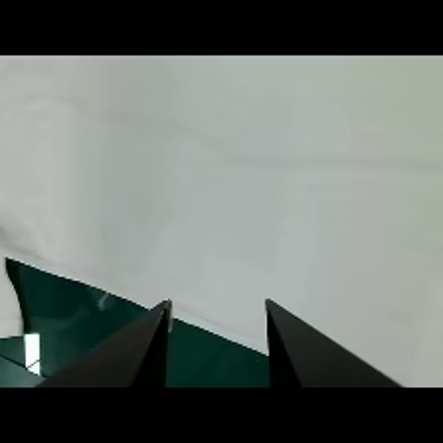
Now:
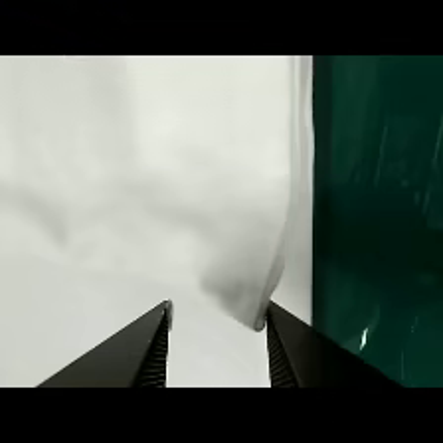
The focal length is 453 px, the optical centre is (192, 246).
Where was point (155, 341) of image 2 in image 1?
on the gripper
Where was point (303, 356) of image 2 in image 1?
on the gripper
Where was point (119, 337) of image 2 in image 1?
on the gripper
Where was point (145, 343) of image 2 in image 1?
on the gripper
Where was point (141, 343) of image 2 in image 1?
on the gripper
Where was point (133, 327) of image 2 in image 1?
on the gripper
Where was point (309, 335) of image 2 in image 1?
on the gripper
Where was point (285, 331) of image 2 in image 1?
on the gripper
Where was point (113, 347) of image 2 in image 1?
on the gripper
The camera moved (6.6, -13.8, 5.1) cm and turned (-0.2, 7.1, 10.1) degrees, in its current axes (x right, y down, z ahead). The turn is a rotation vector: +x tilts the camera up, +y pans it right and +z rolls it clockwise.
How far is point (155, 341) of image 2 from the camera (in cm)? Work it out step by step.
In image 1: it moves with the camera, so can't triangulate
Depth ≈ 14.0 cm
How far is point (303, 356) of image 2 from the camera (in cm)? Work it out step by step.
In image 1: it moves with the camera, so can't triangulate
Depth ≈ 11.8 cm
